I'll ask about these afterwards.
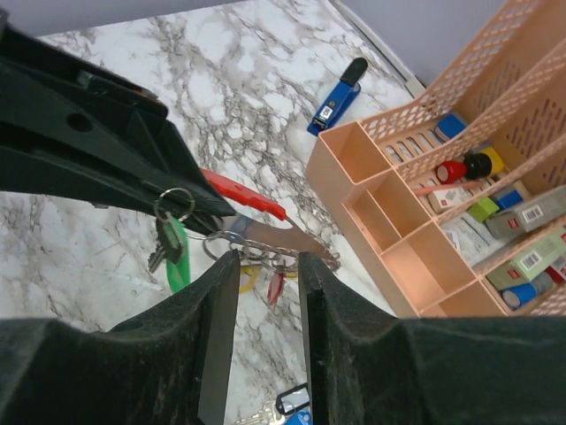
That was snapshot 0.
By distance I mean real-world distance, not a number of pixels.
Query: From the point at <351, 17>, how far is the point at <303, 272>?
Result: 0.752 m
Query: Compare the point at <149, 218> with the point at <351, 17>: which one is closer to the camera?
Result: the point at <149, 218>
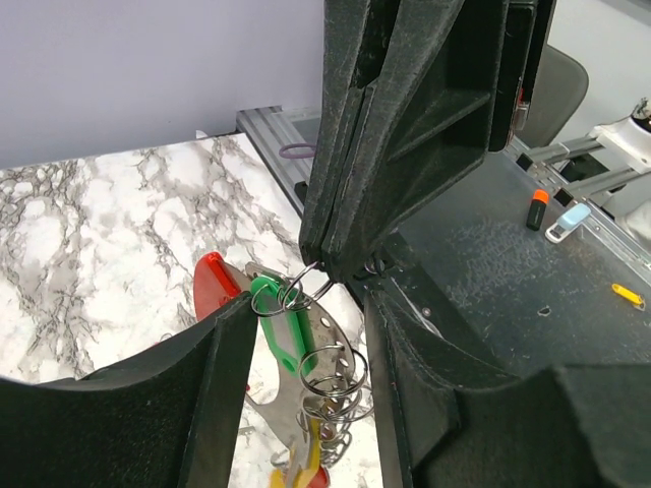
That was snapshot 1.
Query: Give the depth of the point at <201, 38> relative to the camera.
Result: 0.601 m
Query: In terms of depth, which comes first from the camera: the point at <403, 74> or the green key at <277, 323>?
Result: the point at <403, 74>
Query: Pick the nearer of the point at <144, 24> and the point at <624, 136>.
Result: the point at <144, 24>
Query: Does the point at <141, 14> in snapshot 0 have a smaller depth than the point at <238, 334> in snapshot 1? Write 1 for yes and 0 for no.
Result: 0
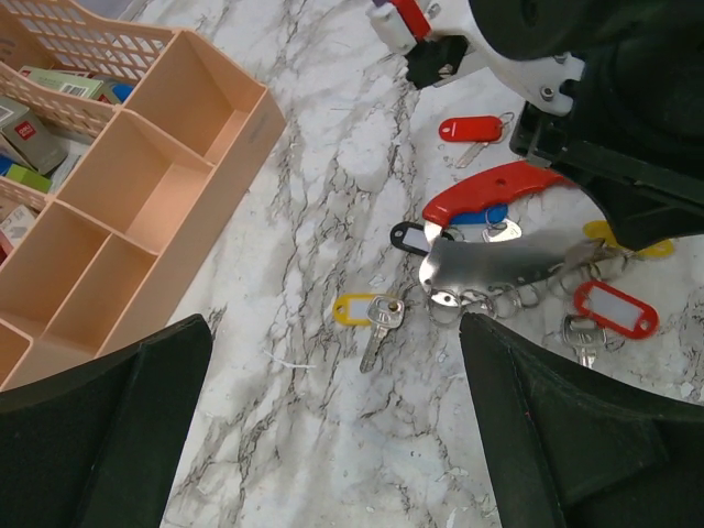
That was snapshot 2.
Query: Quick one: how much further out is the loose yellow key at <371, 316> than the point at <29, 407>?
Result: 0.225 m
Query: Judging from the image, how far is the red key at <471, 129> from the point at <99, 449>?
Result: 0.319 m
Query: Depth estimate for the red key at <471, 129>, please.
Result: 0.332 m
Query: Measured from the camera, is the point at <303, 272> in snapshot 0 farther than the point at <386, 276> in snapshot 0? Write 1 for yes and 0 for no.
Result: 0
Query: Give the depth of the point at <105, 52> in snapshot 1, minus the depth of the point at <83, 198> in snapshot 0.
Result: 0.385 m
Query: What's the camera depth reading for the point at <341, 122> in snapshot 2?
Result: 0.373 m
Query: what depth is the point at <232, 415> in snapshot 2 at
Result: 0.290 m
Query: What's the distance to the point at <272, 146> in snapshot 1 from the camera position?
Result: 0.703 m
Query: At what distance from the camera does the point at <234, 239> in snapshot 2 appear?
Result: 0.349 m
